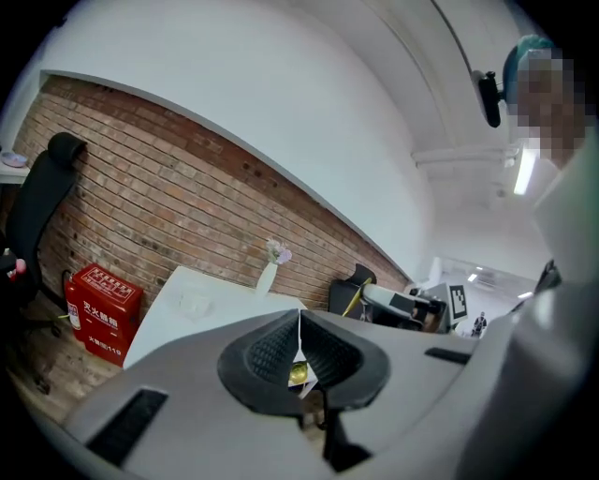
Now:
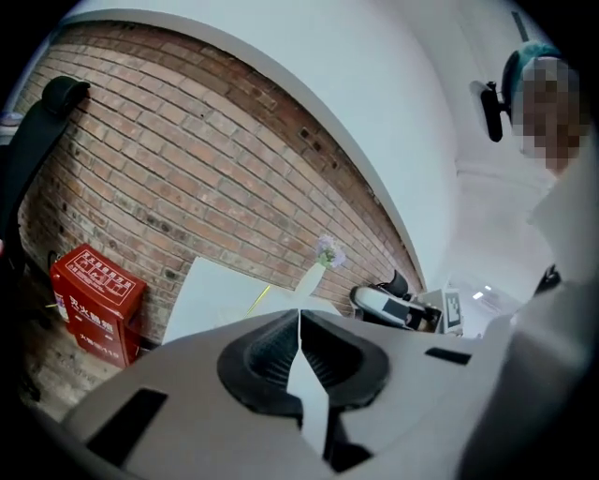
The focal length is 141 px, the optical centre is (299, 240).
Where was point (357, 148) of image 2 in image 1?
[284, 169]
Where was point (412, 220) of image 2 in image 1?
[361, 217]
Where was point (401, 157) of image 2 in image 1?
[332, 166]
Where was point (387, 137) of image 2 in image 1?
[313, 153]
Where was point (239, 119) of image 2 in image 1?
[196, 165]
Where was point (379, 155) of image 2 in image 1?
[306, 169]
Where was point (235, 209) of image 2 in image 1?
[202, 229]
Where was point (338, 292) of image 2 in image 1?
[305, 290]
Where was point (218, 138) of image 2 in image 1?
[184, 180]
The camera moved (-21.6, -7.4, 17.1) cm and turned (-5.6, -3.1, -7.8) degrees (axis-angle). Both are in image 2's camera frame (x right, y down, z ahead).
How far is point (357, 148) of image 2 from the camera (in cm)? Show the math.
Same point in image 1: (284, 169)
Lens distortion: too large to triangulate
Depth by eye ≈ 48.8 cm
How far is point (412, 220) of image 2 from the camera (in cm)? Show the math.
Same point in image 1: (361, 217)
Lens distortion: too large to triangulate
Depth by eye ≈ 83.3 cm
